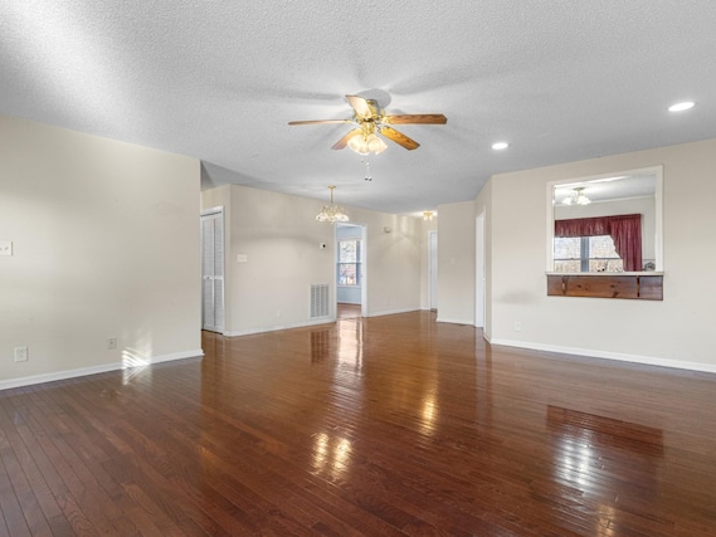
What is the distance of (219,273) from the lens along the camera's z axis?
6316 mm

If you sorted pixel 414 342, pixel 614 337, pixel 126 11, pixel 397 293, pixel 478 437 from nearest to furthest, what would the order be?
pixel 126 11
pixel 478 437
pixel 614 337
pixel 414 342
pixel 397 293

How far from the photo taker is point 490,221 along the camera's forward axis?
564 centimetres

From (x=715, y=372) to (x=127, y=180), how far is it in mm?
6945

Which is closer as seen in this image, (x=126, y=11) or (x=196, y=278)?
(x=126, y=11)

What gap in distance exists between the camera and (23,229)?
11.5ft

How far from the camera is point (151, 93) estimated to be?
2.96 meters

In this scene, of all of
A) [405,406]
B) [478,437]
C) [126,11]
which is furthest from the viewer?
[405,406]

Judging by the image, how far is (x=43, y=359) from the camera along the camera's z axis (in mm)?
3625

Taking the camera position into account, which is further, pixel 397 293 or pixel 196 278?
pixel 397 293

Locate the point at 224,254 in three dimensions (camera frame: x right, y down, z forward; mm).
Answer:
(-2272, -236, 6144)

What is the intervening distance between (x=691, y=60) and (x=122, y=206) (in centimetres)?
531

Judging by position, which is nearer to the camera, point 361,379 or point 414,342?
point 361,379

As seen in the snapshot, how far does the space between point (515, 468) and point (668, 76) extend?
9.79 feet

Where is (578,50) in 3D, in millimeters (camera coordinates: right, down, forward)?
(1445, -1429, 2374)

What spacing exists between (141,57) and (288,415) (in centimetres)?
277

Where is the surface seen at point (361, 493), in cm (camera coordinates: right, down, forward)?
(2, 115, 184)

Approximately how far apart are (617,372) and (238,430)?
3.97 metres

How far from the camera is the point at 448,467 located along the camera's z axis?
2091 mm

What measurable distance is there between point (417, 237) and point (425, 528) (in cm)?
878

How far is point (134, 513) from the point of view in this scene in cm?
168

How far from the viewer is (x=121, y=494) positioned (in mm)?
1822

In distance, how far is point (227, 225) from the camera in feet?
20.0
